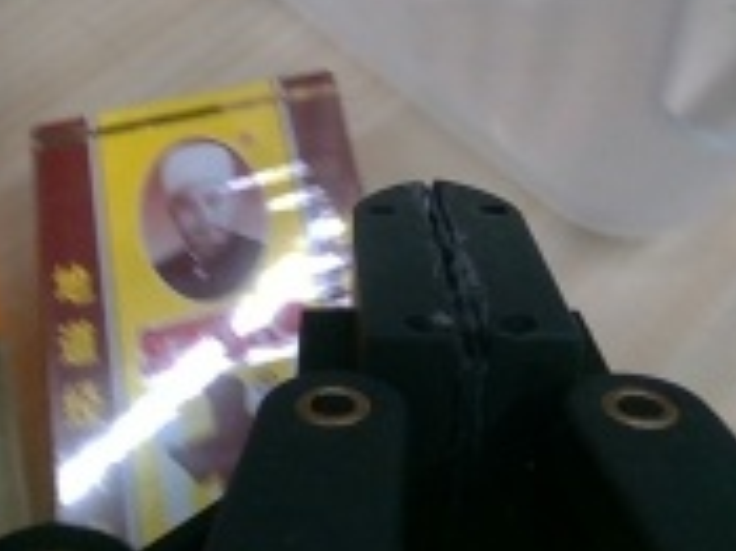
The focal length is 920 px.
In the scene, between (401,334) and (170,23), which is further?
(170,23)

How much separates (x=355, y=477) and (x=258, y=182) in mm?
104

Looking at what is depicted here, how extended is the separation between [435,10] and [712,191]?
0.200ft

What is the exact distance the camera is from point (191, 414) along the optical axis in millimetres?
147

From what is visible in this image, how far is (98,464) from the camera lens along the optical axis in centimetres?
14.4

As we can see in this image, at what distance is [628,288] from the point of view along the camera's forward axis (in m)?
0.18

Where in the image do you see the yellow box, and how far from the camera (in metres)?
(182, 309), 0.153 metres

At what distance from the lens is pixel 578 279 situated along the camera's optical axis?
18.3cm

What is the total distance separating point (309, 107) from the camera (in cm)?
16.9

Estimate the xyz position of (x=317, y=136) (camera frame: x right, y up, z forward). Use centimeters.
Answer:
(-0.9, 2.6, 16.7)

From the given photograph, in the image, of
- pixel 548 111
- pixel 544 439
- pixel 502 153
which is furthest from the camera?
pixel 502 153

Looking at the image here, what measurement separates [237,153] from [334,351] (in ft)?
0.27

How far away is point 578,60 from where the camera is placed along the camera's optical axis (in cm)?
13.8

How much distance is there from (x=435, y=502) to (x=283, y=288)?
78 mm

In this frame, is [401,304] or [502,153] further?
[502,153]

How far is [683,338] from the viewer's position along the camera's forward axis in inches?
6.99

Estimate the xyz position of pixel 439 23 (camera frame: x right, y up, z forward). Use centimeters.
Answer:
(1.3, 4.5, 16.1)

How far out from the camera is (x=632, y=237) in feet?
0.60
